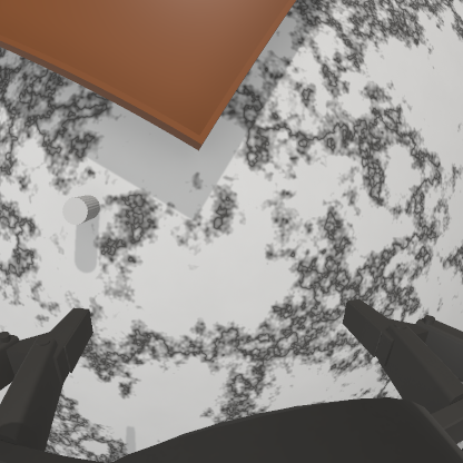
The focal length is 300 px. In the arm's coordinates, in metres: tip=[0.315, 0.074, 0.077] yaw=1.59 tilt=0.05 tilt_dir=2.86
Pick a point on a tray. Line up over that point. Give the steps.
Tray: pixel (139, 9)
Where the gripper would land: (202, 247)
Offset right in the picture ≈ -0.051 m
Offset up in the picture ≈ 0.201 m
Picture right, in the arm's axes = (cos(yaw), sin(yaw)) = (cos(1.59), sin(1.59)) = (-0.019, 1.000)
Picture up, in the arm's axes = (-sin(yaw), cos(yaw)) = (-1.000, -0.019)
Move = offset right × picture right + offset up × picture up = -0.051 × (-0.019, 1.000) + 0.201 × (-1.000, -0.019) = (-0.200, -0.055) m
New position = tip + move = (0.315, 0.074) + (-0.200, -0.055) = (0.115, 0.019) m
Distance to move = √((-0.200)² + (-0.055)²) = 0.207 m
Lined up to begin with (within 0.02 m)? 0.207 ≥ 0.02, so no
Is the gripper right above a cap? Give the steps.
Cap: pixel (80, 209)
Where the gripper would land: (202, 247)
Offset right in the picture ≈ -0.086 m
Offset up in the picture ≈ 0.034 m
Picture right, in the arm's axes = (cos(yaw), sin(yaw)) = (cos(1.59), sin(1.59)) = (-0.019, 1.000)
Picture up, in the arm's axes = (-sin(yaw), cos(yaw)) = (-1.000, -0.019)
Move = offset right × picture right + offset up × picture up = -0.086 × (-0.019, 1.000) + 0.034 × (-1.000, -0.019) = (-0.032, -0.087) m
New position = tip + move = (0.315, 0.074) + (-0.032, -0.087) = (0.283, -0.013) m
Distance to move = √((-0.032)² + (-0.087)²) = 0.093 m
Lined up (within 0.02 m)? 0.093 ≥ 0.02, so no
